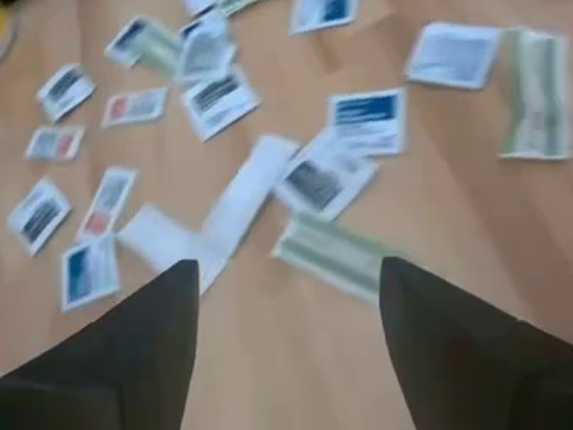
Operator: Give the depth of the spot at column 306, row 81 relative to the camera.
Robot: approx. 361 millimeters
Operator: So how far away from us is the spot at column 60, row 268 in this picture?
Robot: approx. 369 millimeters
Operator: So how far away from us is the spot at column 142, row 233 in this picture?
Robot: approx. 356 millimeters
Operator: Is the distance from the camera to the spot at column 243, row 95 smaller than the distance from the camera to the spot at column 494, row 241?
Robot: no
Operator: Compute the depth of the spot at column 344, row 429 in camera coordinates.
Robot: approx. 262 millimeters
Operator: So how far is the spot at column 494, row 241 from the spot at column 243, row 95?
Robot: approx. 204 millimeters
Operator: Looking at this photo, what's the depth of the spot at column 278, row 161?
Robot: approx. 339 millimeters
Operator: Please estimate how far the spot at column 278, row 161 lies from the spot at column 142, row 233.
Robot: approx. 113 millimeters
